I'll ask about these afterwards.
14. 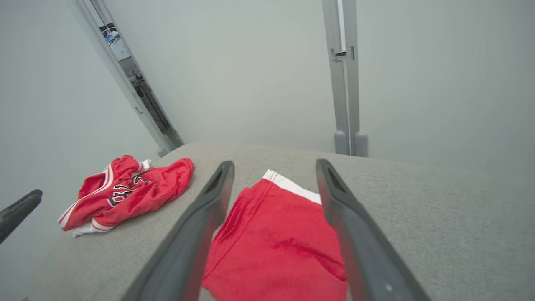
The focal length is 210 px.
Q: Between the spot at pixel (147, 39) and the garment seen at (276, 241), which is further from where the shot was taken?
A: When the garment seen at (276, 241) and the spot at pixel (147, 39) are compared by camera distance, the farther is the spot at pixel (147, 39).
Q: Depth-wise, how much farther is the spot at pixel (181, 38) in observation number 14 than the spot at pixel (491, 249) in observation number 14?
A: The depth of the spot at pixel (181, 38) in observation number 14 minus the depth of the spot at pixel (491, 249) in observation number 14 comes out to 638 mm.
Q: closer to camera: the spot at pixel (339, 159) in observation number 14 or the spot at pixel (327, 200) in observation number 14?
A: When the spot at pixel (339, 159) in observation number 14 and the spot at pixel (327, 200) in observation number 14 are compared by distance to the camera, the closer is the spot at pixel (327, 200) in observation number 14.
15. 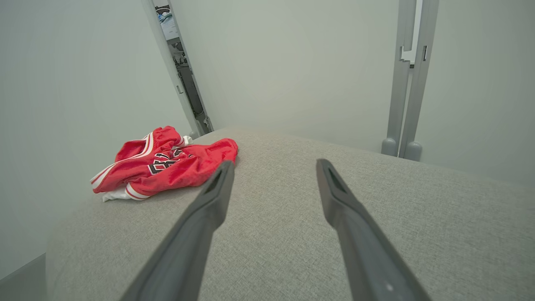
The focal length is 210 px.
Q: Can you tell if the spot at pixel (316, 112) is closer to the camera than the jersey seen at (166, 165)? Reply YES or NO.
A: NO
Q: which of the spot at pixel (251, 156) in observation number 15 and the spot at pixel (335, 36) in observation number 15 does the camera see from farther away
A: In terms of distance to the camera, between the spot at pixel (251, 156) in observation number 15 and the spot at pixel (335, 36) in observation number 15 the larger belongs to the spot at pixel (335, 36) in observation number 15.
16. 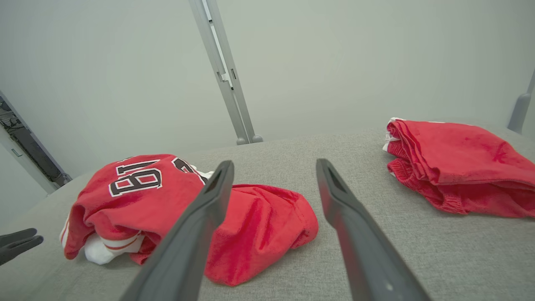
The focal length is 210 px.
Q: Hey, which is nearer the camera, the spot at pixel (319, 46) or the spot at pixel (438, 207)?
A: Between the spot at pixel (319, 46) and the spot at pixel (438, 207), the one that comes first in depth is the spot at pixel (438, 207).
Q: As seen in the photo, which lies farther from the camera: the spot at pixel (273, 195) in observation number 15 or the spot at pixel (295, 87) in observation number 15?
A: From the camera's viewpoint, the farther of the spot at pixel (273, 195) in observation number 15 and the spot at pixel (295, 87) in observation number 15 is the spot at pixel (295, 87) in observation number 15.
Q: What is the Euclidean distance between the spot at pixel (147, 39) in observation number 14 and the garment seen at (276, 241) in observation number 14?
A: The straight-line distance between the spot at pixel (147, 39) in observation number 14 and the garment seen at (276, 241) in observation number 14 is 1101 mm.
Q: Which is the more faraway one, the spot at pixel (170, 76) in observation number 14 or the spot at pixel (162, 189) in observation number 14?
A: Depth comparison of the spot at pixel (170, 76) in observation number 14 and the spot at pixel (162, 189) in observation number 14: the farther is the spot at pixel (170, 76) in observation number 14.
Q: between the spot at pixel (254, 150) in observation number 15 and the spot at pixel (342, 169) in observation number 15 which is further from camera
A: Checking the spot at pixel (254, 150) in observation number 15 against the spot at pixel (342, 169) in observation number 15, the farther from the camera turns out to be the spot at pixel (254, 150) in observation number 15.
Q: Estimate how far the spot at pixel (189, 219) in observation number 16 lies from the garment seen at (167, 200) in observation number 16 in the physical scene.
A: The garment seen at (167, 200) in observation number 16 and the spot at pixel (189, 219) in observation number 16 are 174 mm apart.
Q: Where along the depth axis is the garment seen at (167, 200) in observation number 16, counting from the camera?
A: The depth of the garment seen at (167, 200) in observation number 16 is 222 mm.
